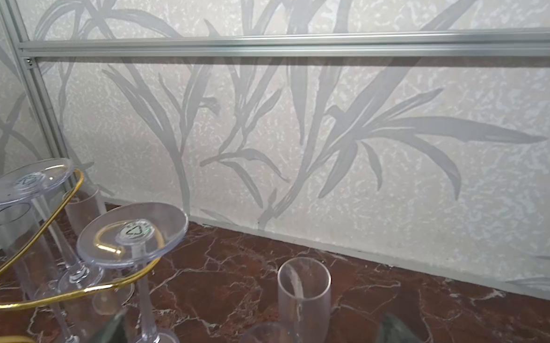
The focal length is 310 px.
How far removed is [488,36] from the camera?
16.73 inches

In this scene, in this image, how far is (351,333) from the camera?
1.710 ft

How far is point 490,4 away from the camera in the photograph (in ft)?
1.459

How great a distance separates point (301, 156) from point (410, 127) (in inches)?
7.96

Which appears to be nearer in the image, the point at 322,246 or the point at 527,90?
the point at 527,90

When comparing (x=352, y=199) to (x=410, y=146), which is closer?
(x=410, y=146)

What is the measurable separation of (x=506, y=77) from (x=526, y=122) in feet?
0.242

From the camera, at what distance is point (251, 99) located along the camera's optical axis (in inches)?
24.27

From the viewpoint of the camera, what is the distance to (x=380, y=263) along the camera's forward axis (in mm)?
638

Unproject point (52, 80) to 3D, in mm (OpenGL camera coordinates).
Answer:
(-571, 219, -749)

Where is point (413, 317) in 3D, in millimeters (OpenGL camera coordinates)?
(218, -217, -543)

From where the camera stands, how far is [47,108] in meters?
0.785

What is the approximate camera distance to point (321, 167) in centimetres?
63.9

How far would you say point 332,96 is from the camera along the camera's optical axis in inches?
22.40

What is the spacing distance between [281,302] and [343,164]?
34.2 centimetres

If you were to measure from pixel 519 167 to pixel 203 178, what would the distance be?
23.41 inches

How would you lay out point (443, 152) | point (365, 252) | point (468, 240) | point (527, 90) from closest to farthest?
point (527, 90), point (443, 152), point (468, 240), point (365, 252)

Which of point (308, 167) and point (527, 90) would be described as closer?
point (527, 90)

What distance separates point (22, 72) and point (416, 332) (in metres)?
0.994

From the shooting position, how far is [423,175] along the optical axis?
585mm

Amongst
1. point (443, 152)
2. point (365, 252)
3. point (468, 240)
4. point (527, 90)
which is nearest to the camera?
point (527, 90)

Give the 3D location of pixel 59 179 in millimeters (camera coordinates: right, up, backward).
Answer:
(-183, -6, -252)

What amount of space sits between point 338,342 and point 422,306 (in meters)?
0.159
